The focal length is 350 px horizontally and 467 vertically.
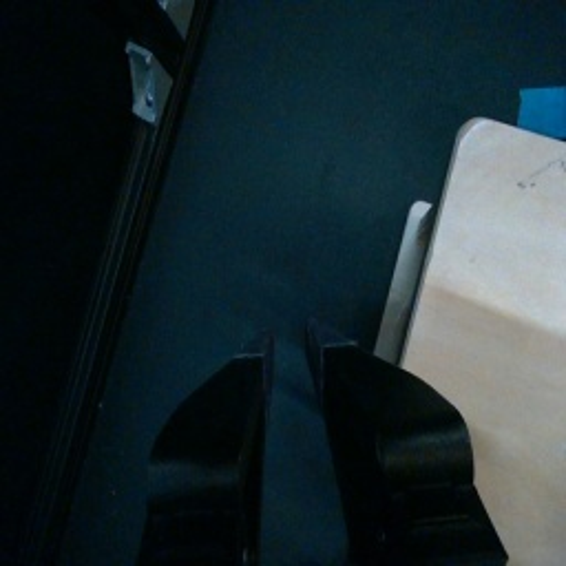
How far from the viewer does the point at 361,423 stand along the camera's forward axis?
8.3 centimetres

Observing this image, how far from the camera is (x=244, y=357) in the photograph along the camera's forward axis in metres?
0.115

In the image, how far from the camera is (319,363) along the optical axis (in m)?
0.122

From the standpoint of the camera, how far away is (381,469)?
0.072 metres

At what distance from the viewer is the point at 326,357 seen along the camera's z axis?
4.44 inches

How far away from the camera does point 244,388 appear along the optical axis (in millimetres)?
95

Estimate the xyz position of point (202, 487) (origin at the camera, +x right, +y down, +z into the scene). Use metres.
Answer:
(-0.016, 0.031, 0.069)

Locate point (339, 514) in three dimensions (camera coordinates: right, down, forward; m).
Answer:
(0.037, 0.113, 0.225)

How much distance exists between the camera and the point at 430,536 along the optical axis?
0.065 metres

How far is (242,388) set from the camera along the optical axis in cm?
9.5

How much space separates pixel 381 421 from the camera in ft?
0.248

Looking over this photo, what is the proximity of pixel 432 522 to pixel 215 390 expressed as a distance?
0.184 ft

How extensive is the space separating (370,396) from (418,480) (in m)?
0.018

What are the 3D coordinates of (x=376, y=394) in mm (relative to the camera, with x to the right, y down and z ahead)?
(23, 21, 85)
